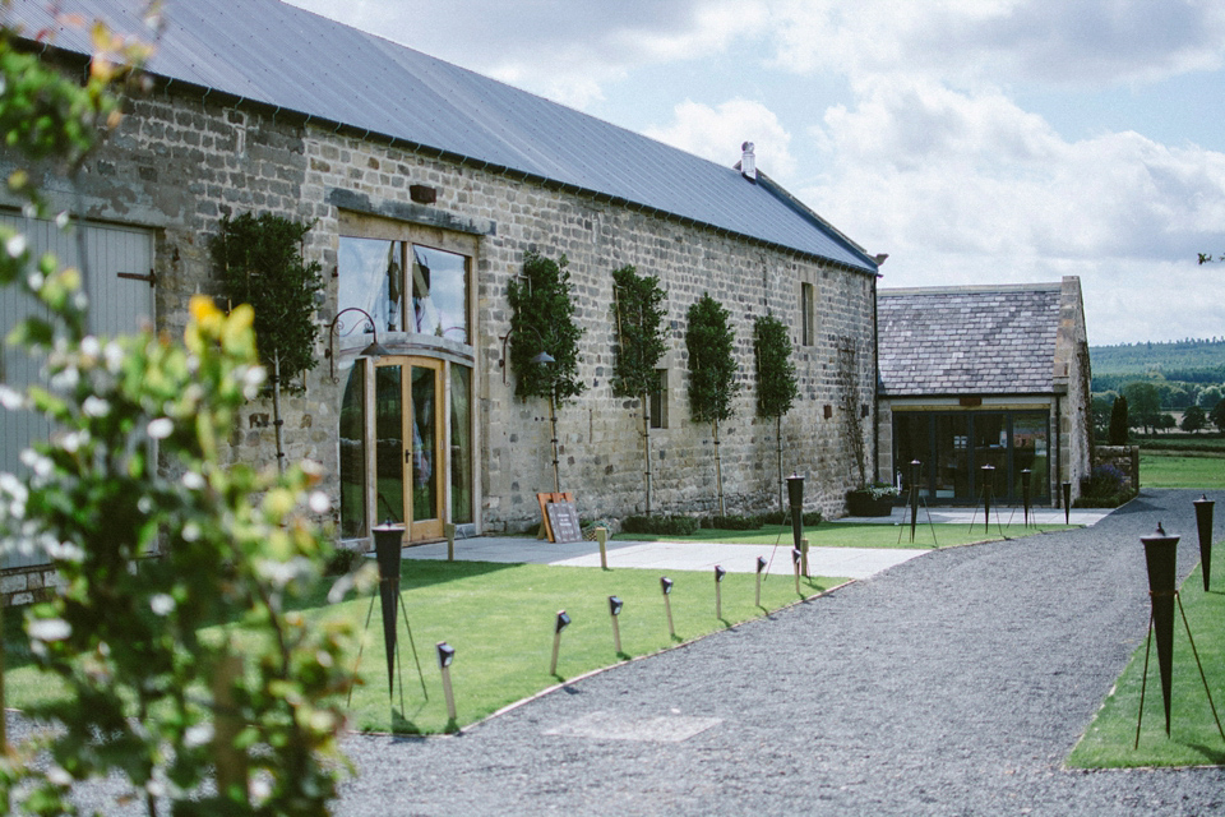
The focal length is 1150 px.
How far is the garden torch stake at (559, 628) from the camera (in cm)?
691.6
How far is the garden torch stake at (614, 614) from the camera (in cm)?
754.5
